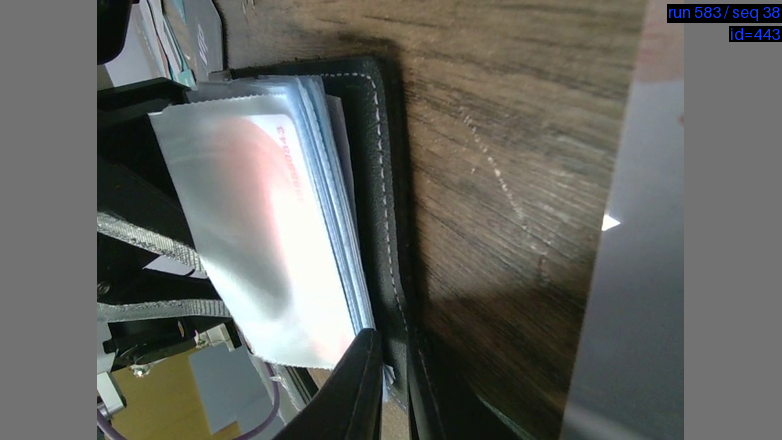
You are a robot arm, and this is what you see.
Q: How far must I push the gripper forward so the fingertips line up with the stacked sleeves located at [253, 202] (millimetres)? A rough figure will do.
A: 18 mm
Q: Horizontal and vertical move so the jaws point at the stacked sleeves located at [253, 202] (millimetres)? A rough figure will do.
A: Left: 39 mm, up: 35 mm
